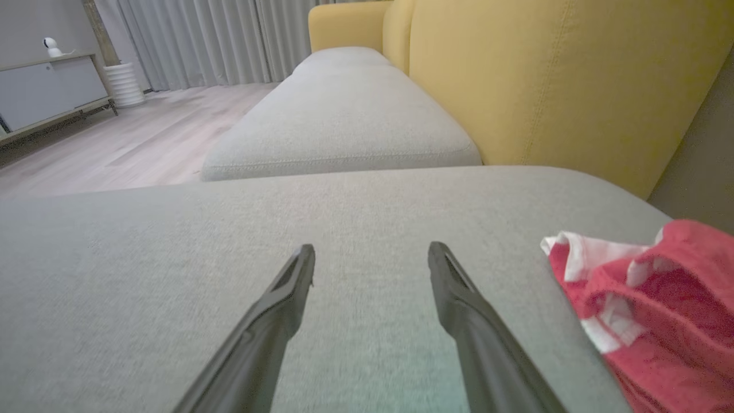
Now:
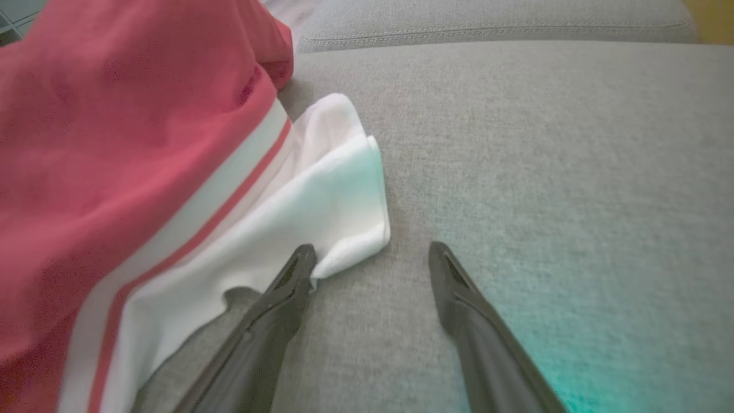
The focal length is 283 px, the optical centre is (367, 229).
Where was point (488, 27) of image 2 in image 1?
[341, 157]
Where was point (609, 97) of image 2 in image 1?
[367, 213]
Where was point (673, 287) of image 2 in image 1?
[354, 311]
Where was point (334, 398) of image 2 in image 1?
[168, 395]
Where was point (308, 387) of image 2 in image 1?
[154, 393]
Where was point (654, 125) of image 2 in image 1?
[382, 228]
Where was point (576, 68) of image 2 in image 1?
[359, 195]
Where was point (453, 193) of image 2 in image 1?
[260, 278]
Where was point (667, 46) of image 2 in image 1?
[424, 174]
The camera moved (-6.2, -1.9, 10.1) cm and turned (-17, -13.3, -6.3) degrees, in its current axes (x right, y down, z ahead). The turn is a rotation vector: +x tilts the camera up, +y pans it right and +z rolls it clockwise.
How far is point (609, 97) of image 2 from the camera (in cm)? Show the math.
Match in image 1: (367, 213)
Lens distortion: too large to triangulate
Depth by eye ~ 14.4 cm
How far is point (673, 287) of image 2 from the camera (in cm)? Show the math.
Match in image 1: (354, 311)
Lens distortion: too large to triangulate
Depth by eye ~ 8.2 cm
